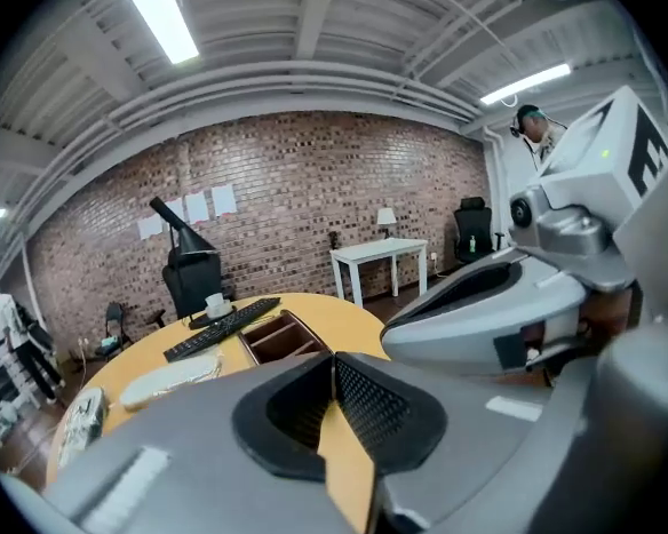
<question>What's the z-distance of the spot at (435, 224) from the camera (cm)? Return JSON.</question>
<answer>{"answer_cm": 235.2}</answer>
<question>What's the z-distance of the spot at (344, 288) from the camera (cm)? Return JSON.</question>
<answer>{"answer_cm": 204.6}</answer>
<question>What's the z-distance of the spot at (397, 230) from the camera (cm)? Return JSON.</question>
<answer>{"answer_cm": 215.7}</answer>
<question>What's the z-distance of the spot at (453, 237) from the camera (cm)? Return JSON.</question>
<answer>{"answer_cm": 253.0}</answer>
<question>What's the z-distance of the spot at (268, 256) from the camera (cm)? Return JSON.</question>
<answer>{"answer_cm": 174.7}</answer>
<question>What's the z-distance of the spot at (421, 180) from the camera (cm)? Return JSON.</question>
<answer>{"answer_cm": 215.5}</answer>
